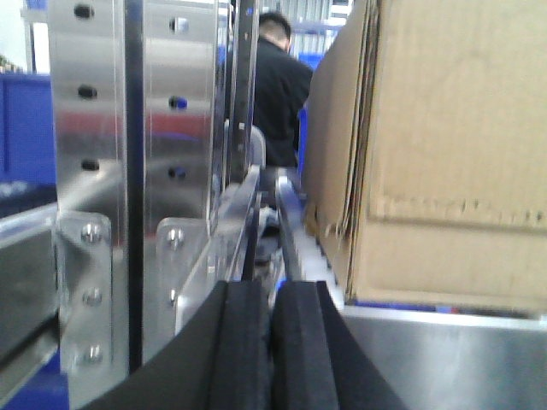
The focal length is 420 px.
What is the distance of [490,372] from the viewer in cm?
22.1

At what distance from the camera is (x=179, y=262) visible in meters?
0.315

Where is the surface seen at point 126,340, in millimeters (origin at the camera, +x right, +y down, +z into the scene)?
(-106, 120, 331)

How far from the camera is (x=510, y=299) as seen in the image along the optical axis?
23.6cm

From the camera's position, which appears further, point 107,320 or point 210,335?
point 107,320

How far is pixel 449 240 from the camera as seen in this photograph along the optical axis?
23.4cm

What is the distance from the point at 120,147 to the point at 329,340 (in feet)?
0.781

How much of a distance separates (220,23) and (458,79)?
0.153 metres

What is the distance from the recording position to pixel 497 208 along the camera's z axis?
0.755 ft

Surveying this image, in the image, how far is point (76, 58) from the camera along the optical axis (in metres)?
0.270

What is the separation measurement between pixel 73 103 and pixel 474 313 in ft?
0.908

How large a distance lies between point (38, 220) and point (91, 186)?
0.040 metres

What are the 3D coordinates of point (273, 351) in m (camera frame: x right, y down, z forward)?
(0.002, 0.033, 0.083)

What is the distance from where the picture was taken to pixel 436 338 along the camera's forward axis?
21.6 centimetres

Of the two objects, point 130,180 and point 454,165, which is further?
point 130,180

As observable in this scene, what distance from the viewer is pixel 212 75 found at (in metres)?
0.280

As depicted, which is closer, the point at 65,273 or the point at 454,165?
the point at 454,165

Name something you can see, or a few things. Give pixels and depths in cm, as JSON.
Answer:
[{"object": "carton", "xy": [452, 153], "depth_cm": 22.6}]
